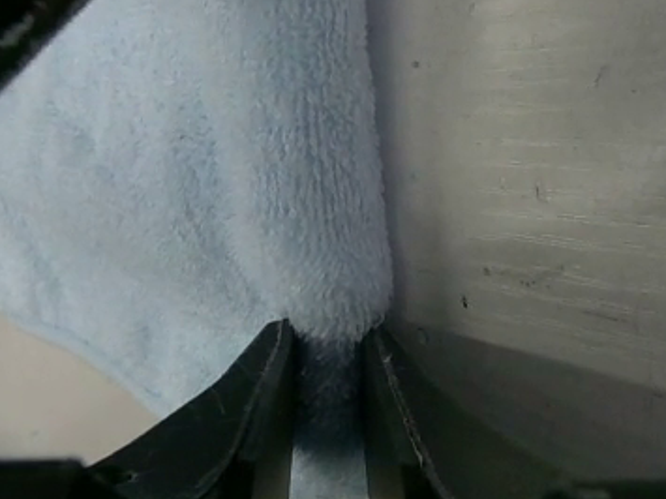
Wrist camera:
The gripper must shift which way to line up with the light blue towel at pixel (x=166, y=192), left or right?
A: right
B: left
B
Distance the end effector must still advance to draw level with the light blue towel?
A: 10cm
B: 5cm
C: 7cm
B
